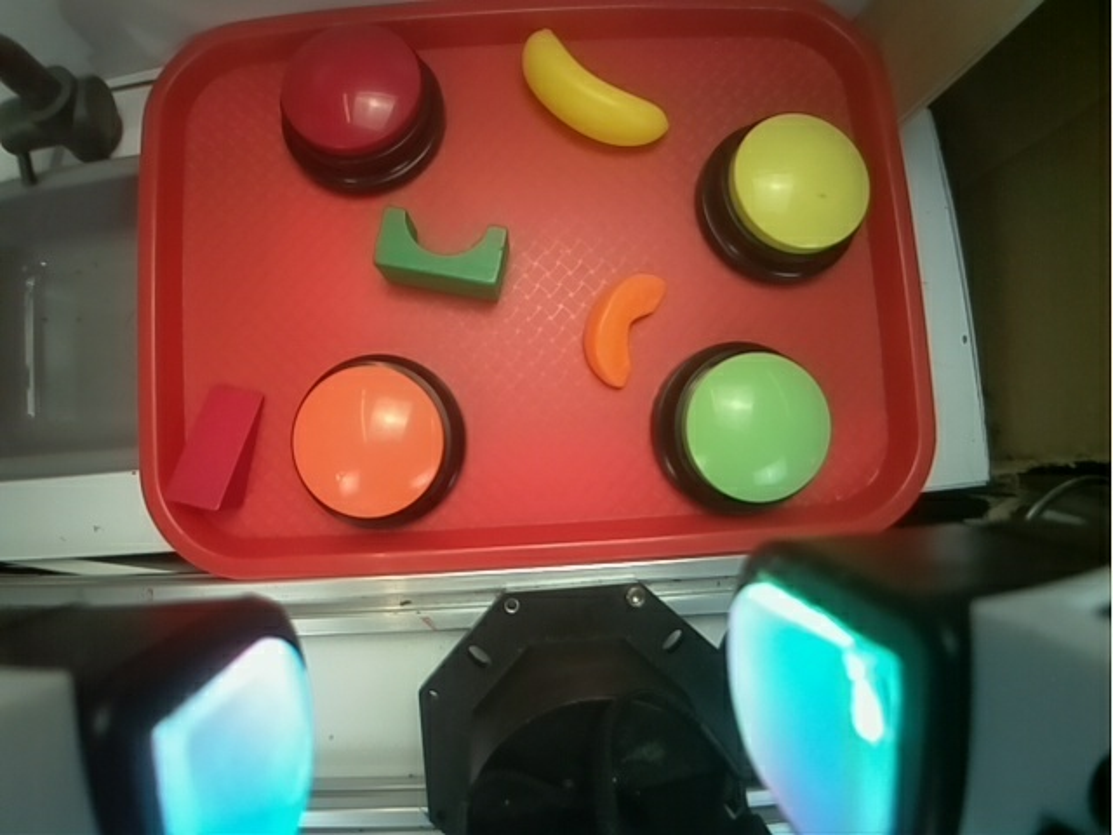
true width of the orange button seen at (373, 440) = 70 millimeters
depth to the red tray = 292 millimeters
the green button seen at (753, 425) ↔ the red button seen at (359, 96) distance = 245 millimeters
